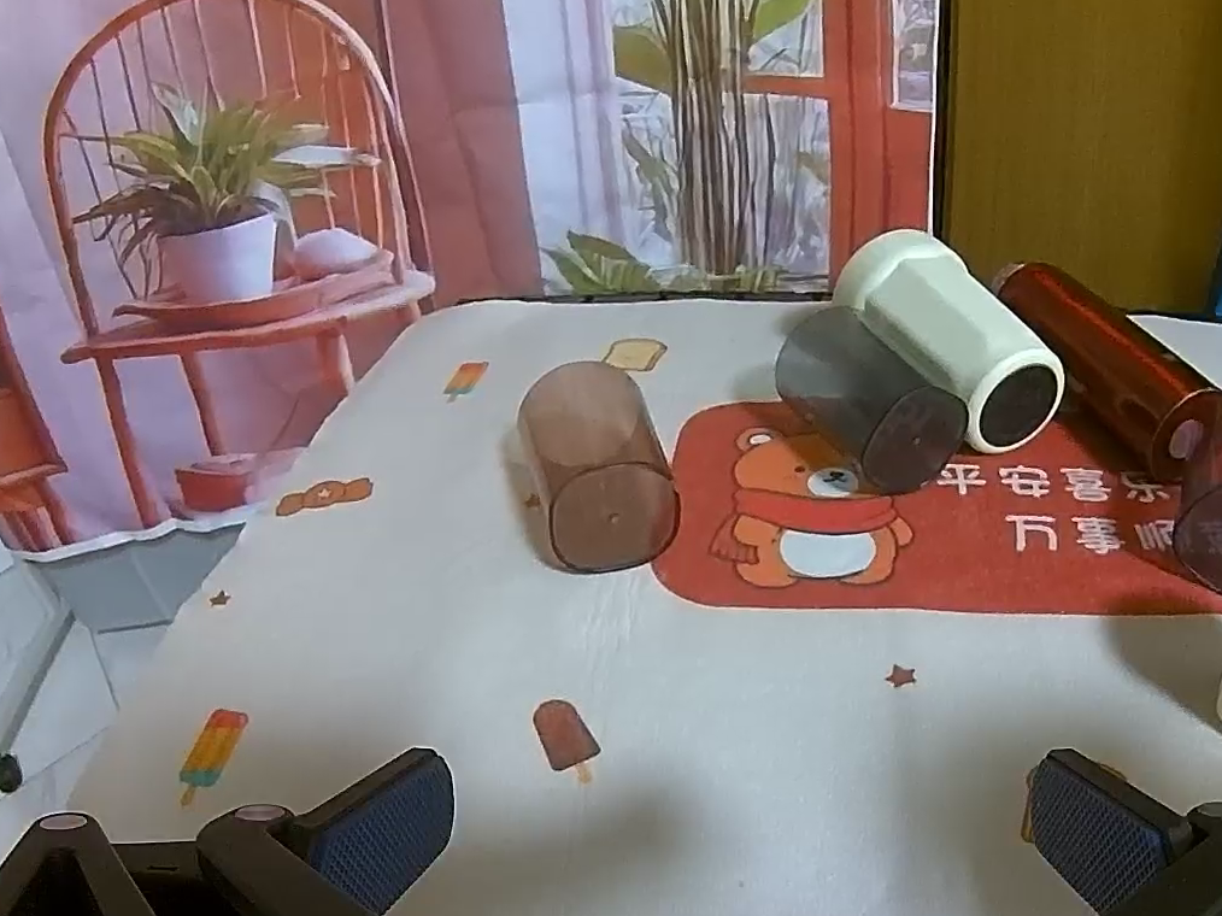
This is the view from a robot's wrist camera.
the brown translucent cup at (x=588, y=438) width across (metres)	0.058
